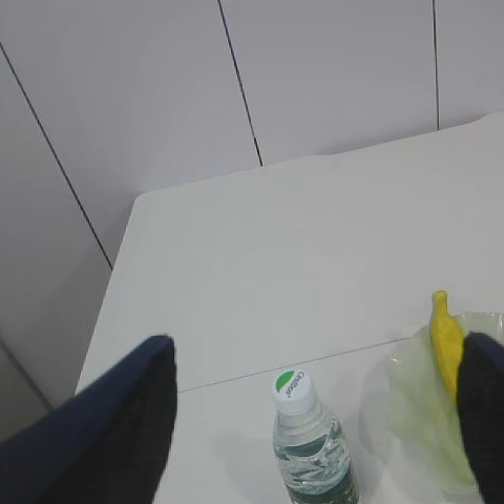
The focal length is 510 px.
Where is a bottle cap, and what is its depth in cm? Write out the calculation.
Pixel: (295, 396)
Edge pixels: (295, 370), (295, 414)
Apparent span = 414 − 370 = 44 px
True span ≈ 3.1 cm
Distance from the camera = focal length × true span ÷ apparent span = 510 × 3.1 ÷ 44 = 35.9 cm
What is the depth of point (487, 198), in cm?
87.6
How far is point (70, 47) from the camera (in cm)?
94.5
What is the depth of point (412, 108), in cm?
110.8
